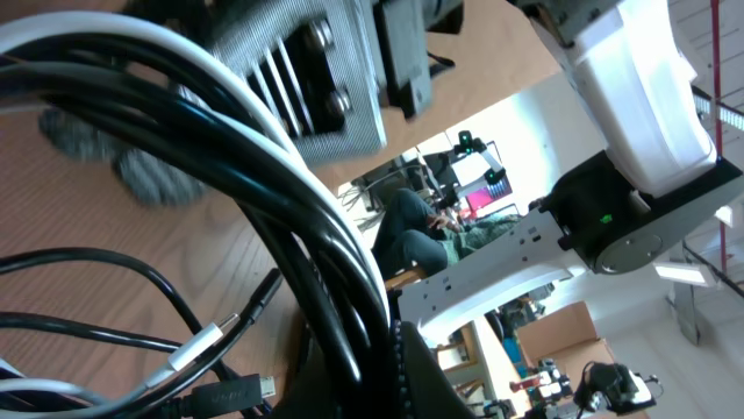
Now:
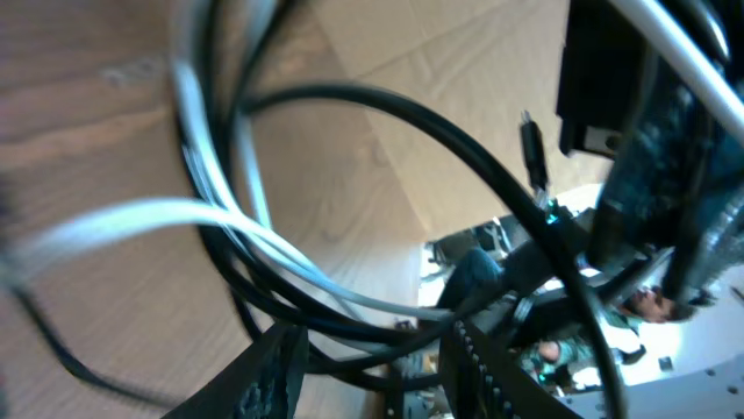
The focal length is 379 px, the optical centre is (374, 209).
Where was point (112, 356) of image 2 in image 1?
[21, 294]
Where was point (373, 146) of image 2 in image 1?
hidden
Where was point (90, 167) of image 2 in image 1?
out of view
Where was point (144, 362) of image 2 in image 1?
[55, 297]
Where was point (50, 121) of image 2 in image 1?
out of view
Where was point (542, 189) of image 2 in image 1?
moved
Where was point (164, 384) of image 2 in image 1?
[78, 313]
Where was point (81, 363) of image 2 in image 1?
out of view
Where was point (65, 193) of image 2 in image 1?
out of view
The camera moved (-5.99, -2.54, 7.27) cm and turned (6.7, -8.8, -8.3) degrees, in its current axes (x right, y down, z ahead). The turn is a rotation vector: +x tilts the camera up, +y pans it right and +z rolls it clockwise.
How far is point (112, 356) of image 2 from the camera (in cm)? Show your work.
In image 1: (21, 294)
Lens distortion: small
Without the rotation = (21, 294) rotated by (-6.7, 8.8, 8.3) degrees = (100, 285)
Shift in y = 285 - 356 = -71 px
Pixels from centre = 285 - 209 = 76 px
Depth = (focal length · move down - pixels from centre · move ahead) / shift = (379 · (-2.54) - 76 · 7.27) / (-71) = (-962.66 - 552.52) / (-71) = -1515.18 / (-71) = 21.3 cm
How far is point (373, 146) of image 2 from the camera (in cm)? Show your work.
In image 1: hidden, so can't triangulate
Estimated depth ≈ 79.5 cm
